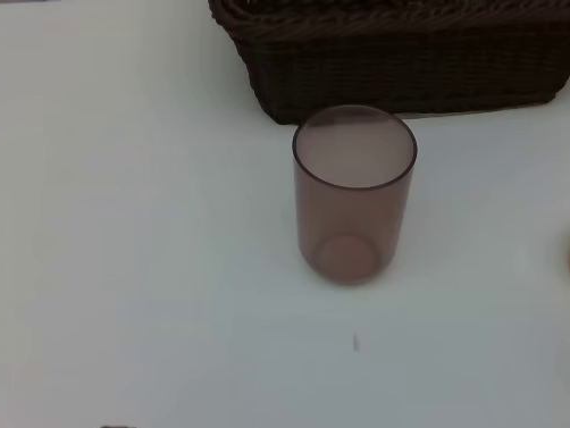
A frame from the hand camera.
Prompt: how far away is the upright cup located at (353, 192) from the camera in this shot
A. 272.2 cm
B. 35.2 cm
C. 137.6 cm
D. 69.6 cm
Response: B

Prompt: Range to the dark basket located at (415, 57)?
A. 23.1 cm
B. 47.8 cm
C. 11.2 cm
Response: B

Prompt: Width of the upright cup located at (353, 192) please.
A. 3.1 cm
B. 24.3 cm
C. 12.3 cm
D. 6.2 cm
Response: D

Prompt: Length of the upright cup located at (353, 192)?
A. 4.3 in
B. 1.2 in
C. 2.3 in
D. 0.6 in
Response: A

